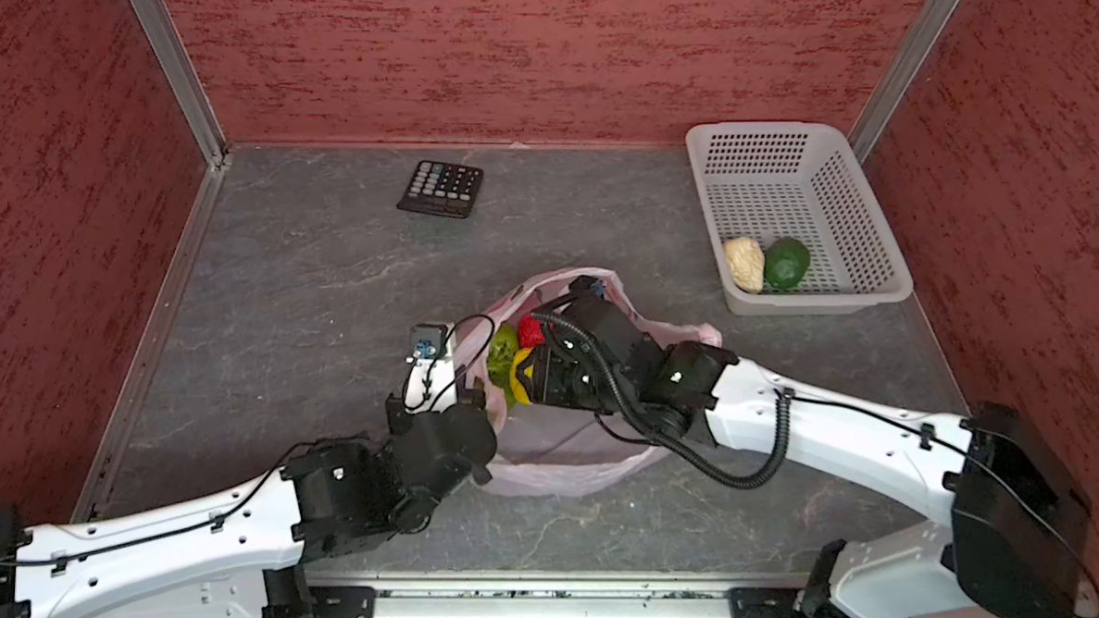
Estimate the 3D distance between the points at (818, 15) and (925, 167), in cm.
30.6
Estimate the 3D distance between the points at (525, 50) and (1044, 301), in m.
0.79
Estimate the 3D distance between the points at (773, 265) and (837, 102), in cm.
38.3
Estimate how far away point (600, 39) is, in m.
1.08
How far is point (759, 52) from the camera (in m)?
1.11
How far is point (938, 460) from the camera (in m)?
0.46
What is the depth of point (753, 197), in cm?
116.3
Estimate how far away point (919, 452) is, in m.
0.46
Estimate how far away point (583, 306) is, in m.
0.65
